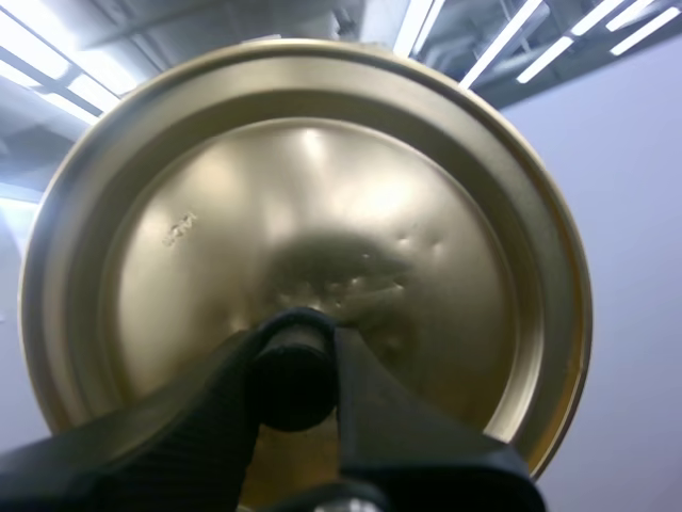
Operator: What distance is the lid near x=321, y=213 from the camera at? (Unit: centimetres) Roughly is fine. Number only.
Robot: 13
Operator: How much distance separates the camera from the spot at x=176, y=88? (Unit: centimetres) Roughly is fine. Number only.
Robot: 12
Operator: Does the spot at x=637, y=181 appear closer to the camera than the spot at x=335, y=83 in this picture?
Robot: no
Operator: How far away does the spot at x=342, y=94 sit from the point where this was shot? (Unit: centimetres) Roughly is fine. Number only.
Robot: 12
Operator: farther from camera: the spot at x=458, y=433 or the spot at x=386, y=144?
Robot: spot at x=386, y=144
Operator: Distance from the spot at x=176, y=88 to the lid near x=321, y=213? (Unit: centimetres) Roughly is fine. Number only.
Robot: 6
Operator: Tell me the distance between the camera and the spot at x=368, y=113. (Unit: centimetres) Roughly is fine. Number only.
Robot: 12
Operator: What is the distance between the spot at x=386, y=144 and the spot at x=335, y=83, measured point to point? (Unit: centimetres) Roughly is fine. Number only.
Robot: 2
